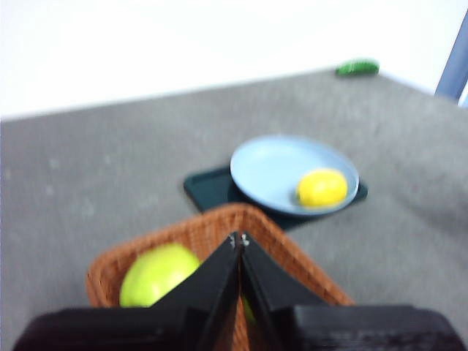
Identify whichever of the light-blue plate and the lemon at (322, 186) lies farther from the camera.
The light-blue plate
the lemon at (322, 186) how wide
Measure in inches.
2.8 inches
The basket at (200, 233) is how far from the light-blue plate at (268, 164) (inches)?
9.8 inches
